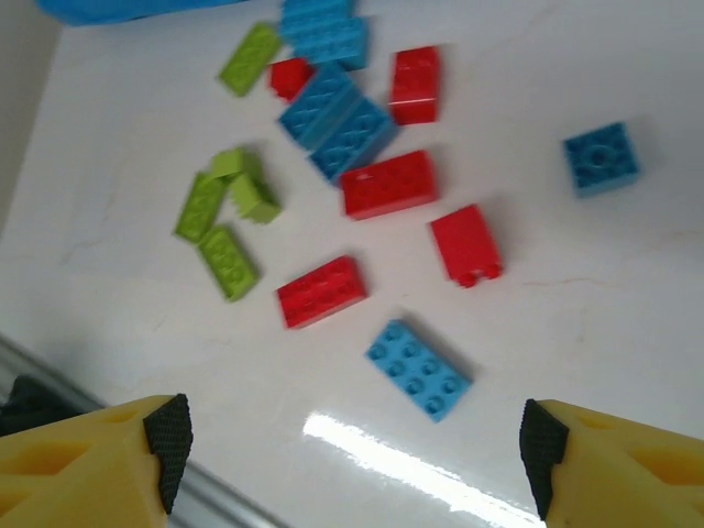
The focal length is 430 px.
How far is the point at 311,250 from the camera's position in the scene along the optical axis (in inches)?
13.37

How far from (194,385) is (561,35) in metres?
0.386

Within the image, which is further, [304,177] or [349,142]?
[304,177]

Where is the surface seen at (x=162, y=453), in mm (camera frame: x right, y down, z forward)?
(-36, 36, 82)

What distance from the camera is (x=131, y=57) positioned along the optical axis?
18.87 inches

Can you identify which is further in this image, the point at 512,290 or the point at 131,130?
the point at 131,130

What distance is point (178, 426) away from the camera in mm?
89

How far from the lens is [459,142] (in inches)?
11.75

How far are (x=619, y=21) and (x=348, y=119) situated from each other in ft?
0.594

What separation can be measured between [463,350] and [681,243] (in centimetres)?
13.5

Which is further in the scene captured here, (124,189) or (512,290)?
(124,189)

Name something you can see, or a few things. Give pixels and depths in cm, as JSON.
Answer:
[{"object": "table", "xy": [572, 285], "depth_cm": 25.6}]

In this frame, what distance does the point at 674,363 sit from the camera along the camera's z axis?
9.01 inches

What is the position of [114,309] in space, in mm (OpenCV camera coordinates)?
(-239, 46, 436)

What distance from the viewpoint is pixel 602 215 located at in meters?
0.253

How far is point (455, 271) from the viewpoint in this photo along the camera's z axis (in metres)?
0.257

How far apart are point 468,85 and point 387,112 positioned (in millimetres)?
61

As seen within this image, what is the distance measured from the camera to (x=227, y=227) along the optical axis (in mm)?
382
